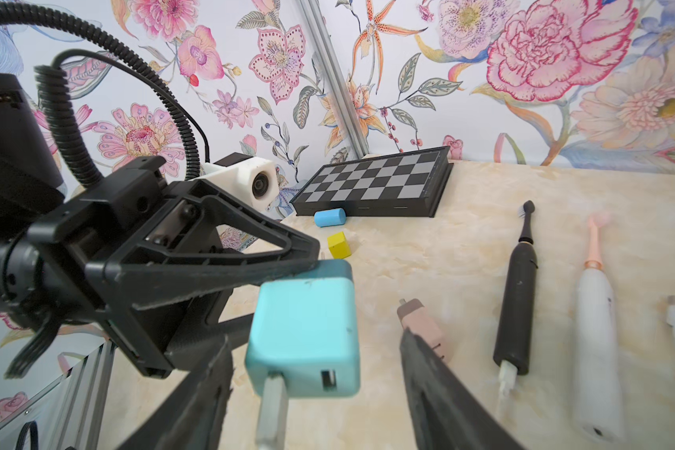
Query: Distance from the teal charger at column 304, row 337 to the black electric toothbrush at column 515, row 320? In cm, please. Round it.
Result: 24 centimetres.
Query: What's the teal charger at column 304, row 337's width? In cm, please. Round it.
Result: 4 centimetres.
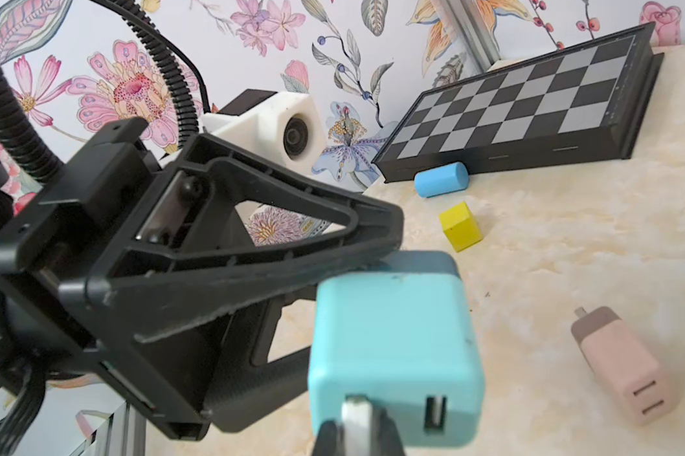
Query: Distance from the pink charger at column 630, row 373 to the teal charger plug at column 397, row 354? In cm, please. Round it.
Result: 20 centimetres.
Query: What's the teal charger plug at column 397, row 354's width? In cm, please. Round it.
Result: 4 centimetres.
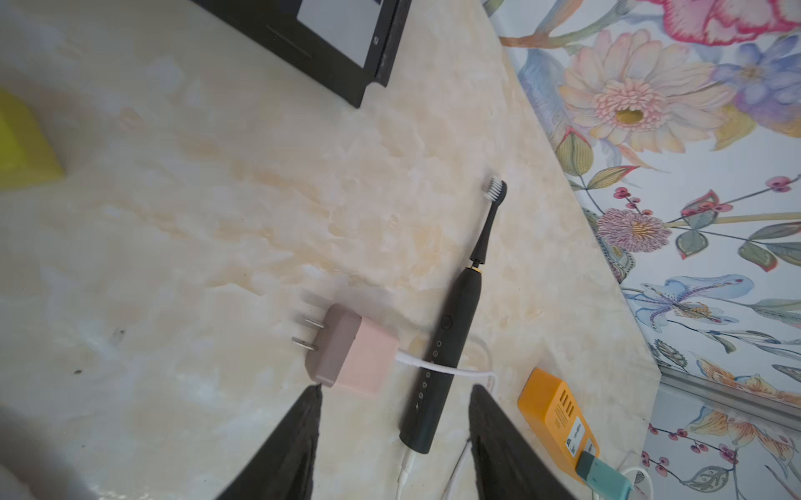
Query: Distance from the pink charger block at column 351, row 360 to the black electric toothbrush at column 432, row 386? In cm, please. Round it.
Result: 8 centimetres.
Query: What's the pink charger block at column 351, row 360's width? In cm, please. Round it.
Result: 5 centimetres.
